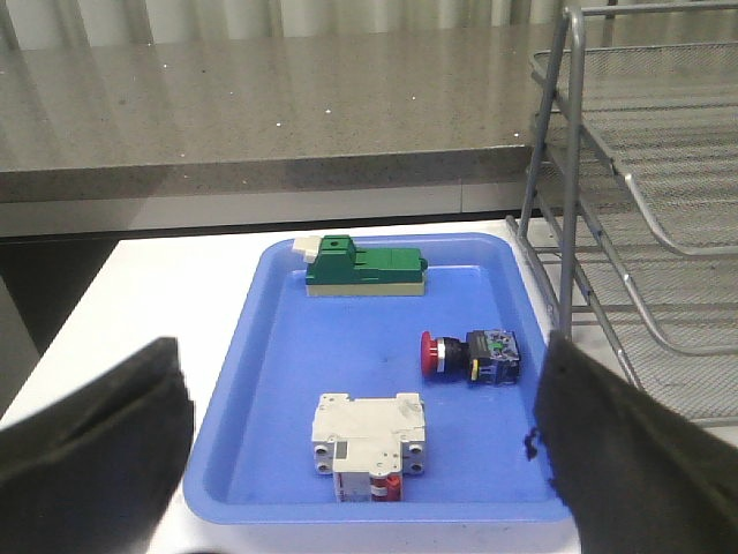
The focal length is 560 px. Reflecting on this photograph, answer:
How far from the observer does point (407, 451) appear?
1.239 ft

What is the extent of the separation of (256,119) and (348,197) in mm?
182

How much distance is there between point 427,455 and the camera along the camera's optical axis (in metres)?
0.40

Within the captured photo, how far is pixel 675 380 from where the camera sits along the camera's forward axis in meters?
0.45

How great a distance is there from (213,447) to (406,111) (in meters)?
0.50

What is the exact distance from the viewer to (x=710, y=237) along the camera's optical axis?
1.190ft

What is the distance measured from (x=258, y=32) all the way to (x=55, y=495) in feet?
3.81

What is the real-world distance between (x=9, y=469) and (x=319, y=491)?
351 millimetres

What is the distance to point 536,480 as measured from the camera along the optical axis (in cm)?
38.3

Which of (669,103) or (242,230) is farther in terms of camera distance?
(242,230)

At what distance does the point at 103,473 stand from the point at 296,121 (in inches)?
26.90

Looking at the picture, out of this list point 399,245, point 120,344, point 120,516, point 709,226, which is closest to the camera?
point 120,516

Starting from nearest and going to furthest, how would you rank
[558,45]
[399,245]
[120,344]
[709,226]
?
[709,226] < [558,45] < [120,344] < [399,245]

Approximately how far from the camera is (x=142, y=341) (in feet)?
1.73

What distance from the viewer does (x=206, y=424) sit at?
0.40 metres

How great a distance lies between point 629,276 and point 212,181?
46.0 centimetres

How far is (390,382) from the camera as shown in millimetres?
465

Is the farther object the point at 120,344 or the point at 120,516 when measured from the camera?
the point at 120,344

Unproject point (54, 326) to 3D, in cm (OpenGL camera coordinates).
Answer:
(-42.0, -9.9, -76.0)

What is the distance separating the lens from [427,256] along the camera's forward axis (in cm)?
59.7

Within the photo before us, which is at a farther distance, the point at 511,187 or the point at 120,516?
the point at 511,187

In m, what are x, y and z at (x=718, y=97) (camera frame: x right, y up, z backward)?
(0.335, 0.148, -0.548)

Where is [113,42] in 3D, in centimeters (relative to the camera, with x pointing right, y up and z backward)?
(-51.4, 41.9, -114.2)
